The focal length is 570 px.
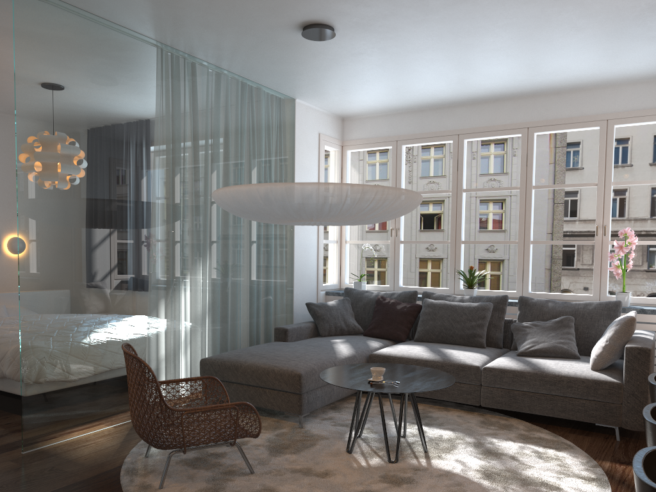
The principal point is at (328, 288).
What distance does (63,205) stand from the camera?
11.8 ft

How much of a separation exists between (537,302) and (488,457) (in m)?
1.92

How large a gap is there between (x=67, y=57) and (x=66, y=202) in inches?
36.0

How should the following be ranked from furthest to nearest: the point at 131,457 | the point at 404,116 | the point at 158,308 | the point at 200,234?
the point at 404,116 > the point at 200,234 > the point at 158,308 > the point at 131,457

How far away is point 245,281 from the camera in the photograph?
17.0ft

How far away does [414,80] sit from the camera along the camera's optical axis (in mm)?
5055

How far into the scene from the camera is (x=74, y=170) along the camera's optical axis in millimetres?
3657

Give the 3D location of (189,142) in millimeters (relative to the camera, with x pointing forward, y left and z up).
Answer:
(4501, 1102, 1161)

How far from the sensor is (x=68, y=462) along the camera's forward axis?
10.8ft

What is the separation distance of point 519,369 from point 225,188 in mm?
2460

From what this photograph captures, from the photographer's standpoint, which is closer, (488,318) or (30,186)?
(30,186)

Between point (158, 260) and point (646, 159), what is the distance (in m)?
57.9

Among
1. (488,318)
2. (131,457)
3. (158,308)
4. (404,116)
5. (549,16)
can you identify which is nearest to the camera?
(131,457)

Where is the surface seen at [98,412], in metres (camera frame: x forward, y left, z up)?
(3.89, 1.57, -0.85)

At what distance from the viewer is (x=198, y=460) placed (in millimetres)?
3345

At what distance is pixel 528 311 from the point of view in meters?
4.92

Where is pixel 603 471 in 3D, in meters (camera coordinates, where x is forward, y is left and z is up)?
(3.28, -1.60, -1.06)

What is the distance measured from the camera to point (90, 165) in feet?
12.3

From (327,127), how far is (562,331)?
3306 mm

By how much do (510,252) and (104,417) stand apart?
59.0 metres

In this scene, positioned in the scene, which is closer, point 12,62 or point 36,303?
point 36,303

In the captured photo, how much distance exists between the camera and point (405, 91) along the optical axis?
5397 millimetres

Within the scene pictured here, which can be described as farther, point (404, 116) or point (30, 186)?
point (404, 116)
